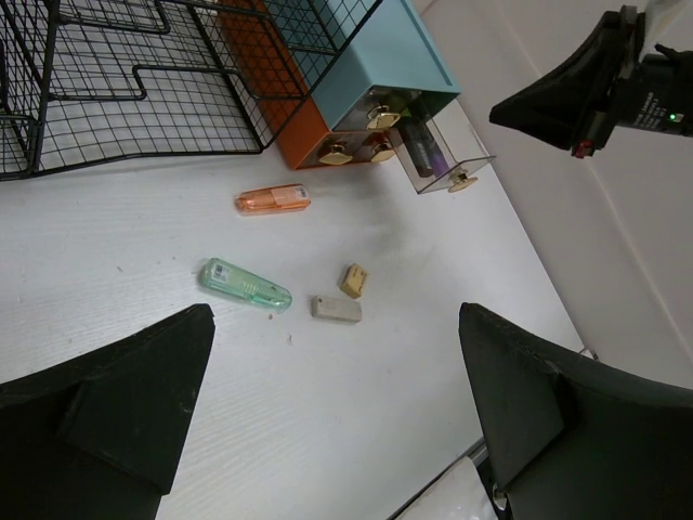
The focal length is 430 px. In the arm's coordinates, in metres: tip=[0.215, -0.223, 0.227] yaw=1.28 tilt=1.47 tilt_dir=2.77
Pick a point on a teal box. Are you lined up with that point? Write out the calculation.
Teal box: pixel (391, 65)
Going straight down, the gripper lands at: (163, 420)
Error right in the image: about 0.106 m
Error up in the image: about 0.321 m
Image right, in the arm's axes = (cos(yaw), sin(yaw)) = (cos(1.28), sin(1.28)) = (0.287, 0.958)
Image up, in the arm's axes = (-sin(yaw), cos(yaw)) = (-0.958, 0.287)
Move = error right * image right + error up * image up = 0.106 * (0.287, 0.958) + 0.321 * (-0.958, 0.287) = (-0.277, 0.194) m
New position = tip + move = (0.215, -0.223) + (-0.277, 0.194) = (-0.062, -0.029) m
Length of the move = sqrt((-0.277)^2 + 0.194^2) = 0.338 m
Lined up (within 0.02 m)? 0.338 >= 0.02, so no
